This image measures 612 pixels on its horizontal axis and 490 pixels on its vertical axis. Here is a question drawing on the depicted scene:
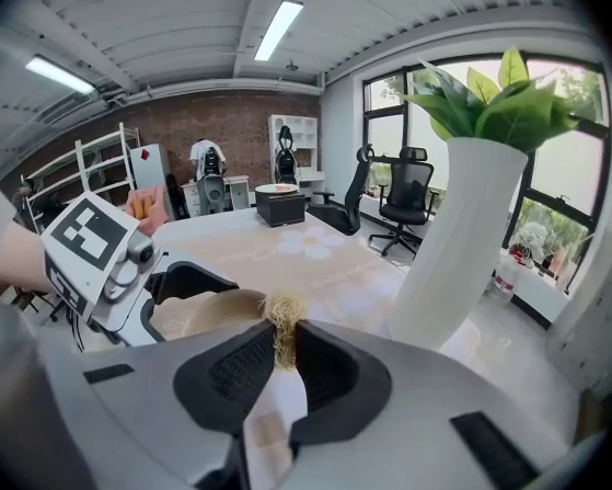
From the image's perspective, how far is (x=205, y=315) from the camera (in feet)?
0.57

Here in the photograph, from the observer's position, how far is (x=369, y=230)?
2493mm

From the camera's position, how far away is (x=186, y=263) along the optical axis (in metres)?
0.17

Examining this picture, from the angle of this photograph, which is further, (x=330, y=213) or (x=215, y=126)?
(x=215, y=126)

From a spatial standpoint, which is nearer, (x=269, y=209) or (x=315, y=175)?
(x=269, y=209)

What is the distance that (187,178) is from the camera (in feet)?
8.40

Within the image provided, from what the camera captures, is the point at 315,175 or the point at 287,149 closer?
the point at 287,149

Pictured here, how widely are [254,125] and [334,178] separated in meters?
1.94

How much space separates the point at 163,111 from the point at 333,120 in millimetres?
3245

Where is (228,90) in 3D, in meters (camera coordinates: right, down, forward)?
(-1.369, -2.868, 2.145)

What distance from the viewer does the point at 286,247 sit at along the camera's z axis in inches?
15.94

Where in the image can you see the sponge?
[284, 314]

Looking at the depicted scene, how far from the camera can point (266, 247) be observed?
0.41 m

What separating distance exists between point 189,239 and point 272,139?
3156mm

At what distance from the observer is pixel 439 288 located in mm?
130

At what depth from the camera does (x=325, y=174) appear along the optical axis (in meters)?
3.50

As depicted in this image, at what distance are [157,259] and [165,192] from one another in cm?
294.6

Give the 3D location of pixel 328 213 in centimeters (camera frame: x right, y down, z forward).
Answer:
(19.9, -27.1, 140.0)

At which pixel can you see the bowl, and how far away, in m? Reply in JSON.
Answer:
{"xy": [211, 311], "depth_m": 0.181}
